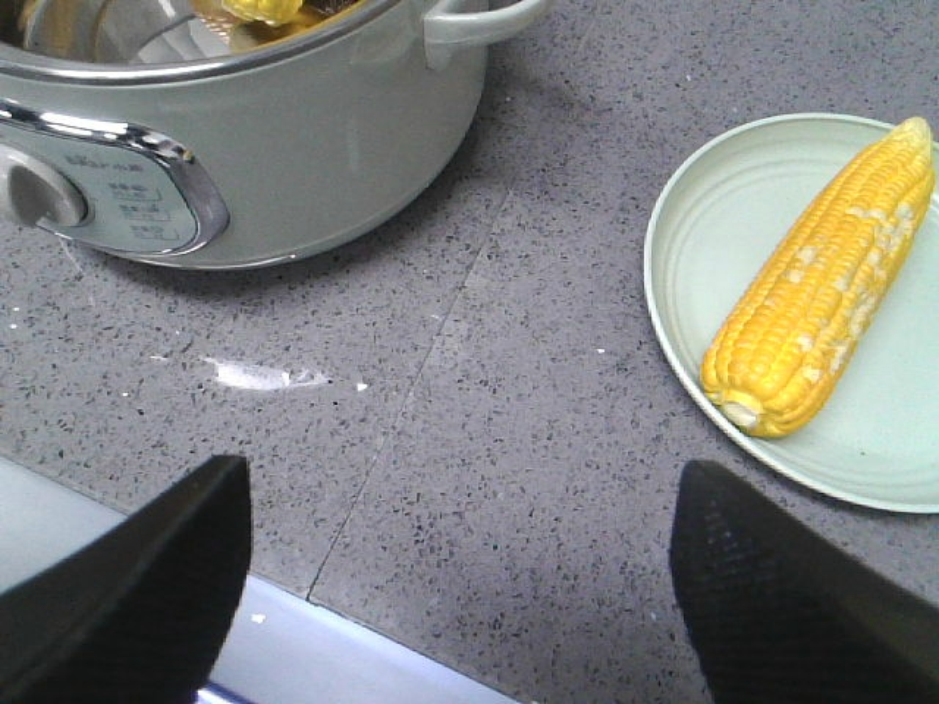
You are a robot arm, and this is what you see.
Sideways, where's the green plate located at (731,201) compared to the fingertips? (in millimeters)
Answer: Right 129 mm
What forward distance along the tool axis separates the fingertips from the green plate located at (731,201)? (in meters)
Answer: Approx. 0.256 m
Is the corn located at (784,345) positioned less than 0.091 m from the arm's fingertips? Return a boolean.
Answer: False
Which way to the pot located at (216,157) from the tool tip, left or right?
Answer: Left
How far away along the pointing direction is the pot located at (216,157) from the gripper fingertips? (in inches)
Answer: Approx. 6.2 in
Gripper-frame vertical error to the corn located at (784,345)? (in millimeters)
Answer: Down 36 mm
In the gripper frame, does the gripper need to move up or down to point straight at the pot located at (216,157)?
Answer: Up
